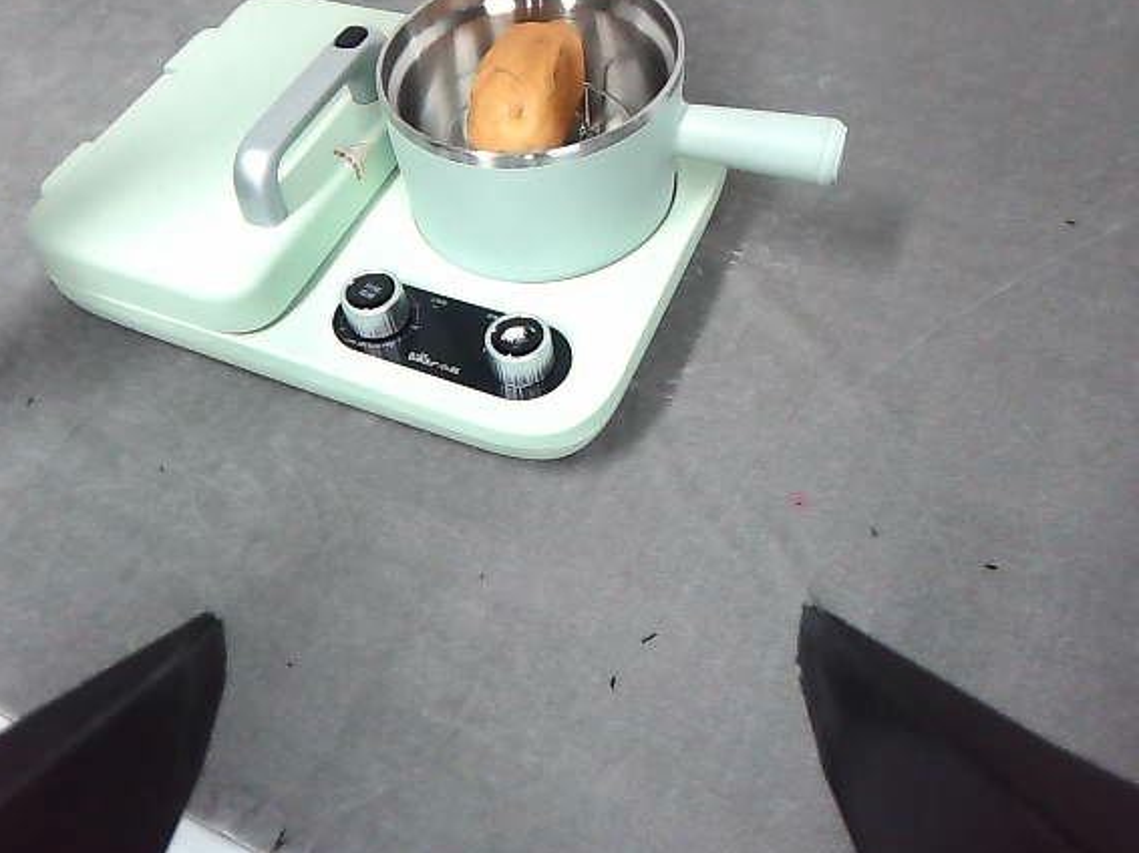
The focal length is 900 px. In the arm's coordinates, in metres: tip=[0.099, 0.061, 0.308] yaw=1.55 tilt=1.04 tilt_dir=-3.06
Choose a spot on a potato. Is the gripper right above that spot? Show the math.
Potato: at (528, 89)
Going straight down, the gripper lands: below the image
Gap right in the image ≈ -0.015 m
Gap up in the image ≈ 0.358 m
Image right, in the arm's axes = (cos(yaw), sin(yaw)) = (cos(1.55), sin(1.55)) = (0.021, 1.000)
Image up, in the arm's axes = (-sin(yaw), cos(yaw)) = (-1.000, 0.021)
Move = gap right · image right + gap up · image up = -0.015 · (0.021, 1.000) + 0.358 · (-1.000, 0.021) = (-0.358, -0.007) m
New position = tip + move = (0.099, 0.061) + (-0.358, -0.007) = (-0.259, 0.054) m
Distance to move = √((-0.358)² + (-0.007)²) = 0.358 m
Lined up (within 0.02 m)? 0.358 ≥ 0.02, so no
